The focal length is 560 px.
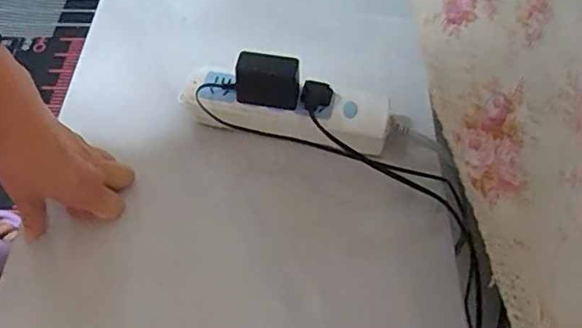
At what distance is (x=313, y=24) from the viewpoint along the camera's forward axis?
631 mm

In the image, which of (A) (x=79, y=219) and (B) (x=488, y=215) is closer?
(B) (x=488, y=215)

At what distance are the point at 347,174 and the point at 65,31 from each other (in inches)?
38.55

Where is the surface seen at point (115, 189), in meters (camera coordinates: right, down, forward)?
(-0.148, 0.022, 0.471)

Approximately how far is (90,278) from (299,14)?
364 mm

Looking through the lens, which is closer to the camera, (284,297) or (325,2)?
(284,297)

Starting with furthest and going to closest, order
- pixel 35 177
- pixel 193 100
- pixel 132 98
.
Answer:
pixel 132 98, pixel 193 100, pixel 35 177

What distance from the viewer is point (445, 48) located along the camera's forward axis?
431 millimetres

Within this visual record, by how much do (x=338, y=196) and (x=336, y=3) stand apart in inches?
10.57

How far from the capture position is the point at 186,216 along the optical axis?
486 mm

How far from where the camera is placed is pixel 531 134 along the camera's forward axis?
334 mm

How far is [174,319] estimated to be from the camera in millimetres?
444

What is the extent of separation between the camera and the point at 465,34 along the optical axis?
1.317 ft

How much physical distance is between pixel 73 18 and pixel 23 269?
0.927 m

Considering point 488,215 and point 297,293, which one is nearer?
point 488,215

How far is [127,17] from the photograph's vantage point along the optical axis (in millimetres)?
624

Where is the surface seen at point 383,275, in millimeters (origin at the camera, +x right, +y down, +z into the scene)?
(74, 89, 455)

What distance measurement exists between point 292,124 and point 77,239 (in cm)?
20.6

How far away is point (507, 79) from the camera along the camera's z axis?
1.175ft

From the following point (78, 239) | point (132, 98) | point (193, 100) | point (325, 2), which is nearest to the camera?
point (78, 239)

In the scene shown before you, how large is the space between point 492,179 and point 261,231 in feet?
0.653

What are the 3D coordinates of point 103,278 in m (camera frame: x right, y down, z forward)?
(-0.153, 0.093, 0.455)

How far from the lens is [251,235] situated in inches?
18.89
